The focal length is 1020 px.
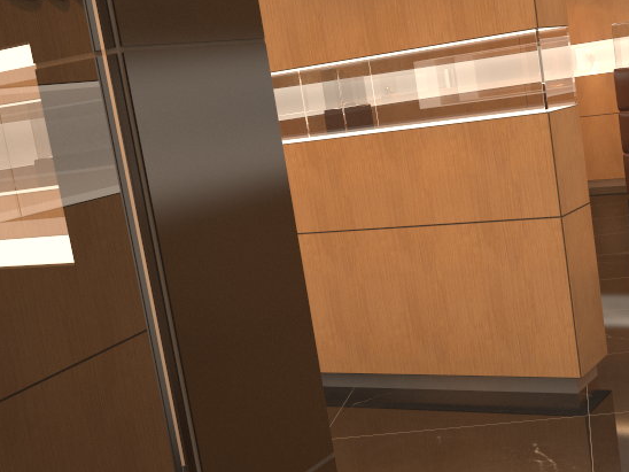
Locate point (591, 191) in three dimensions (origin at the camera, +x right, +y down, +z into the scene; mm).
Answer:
(3521, -573, 12688)

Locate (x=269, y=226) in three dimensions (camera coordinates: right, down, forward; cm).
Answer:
(-9, -2, 204)

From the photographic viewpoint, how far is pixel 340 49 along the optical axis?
5452mm

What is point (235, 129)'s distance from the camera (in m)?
1.98

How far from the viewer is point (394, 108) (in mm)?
5340

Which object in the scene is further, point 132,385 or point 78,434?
point 132,385

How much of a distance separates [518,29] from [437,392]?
6.59 feet

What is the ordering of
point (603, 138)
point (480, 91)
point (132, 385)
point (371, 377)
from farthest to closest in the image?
point (603, 138) → point (371, 377) → point (480, 91) → point (132, 385)

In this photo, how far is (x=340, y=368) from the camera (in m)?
5.89

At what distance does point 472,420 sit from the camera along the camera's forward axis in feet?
16.4

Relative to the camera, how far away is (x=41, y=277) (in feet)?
5.15

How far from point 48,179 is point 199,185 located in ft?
1.13

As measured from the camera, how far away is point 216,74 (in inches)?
76.5

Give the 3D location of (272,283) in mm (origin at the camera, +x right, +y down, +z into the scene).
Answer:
(-82, 94, 2043)

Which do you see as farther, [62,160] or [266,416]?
[266,416]

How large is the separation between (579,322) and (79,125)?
12.5ft

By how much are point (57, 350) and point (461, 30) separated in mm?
3809

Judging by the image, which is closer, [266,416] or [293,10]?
[266,416]

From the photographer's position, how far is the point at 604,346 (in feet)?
17.4

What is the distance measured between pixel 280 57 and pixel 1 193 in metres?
4.28

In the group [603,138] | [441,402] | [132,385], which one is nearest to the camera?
[132,385]

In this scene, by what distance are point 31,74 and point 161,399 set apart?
595 millimetres

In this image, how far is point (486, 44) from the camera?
4.97 meters
